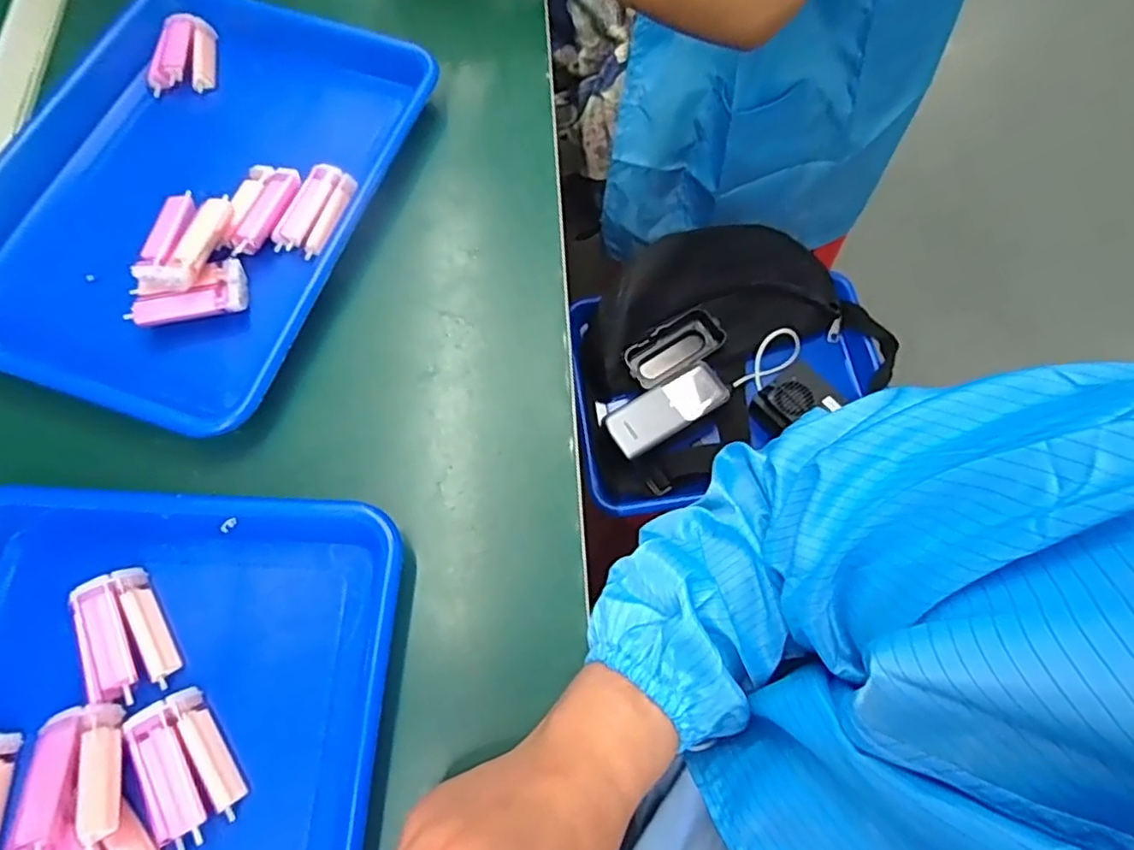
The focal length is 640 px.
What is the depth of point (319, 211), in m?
0.44
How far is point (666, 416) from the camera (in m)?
0.64
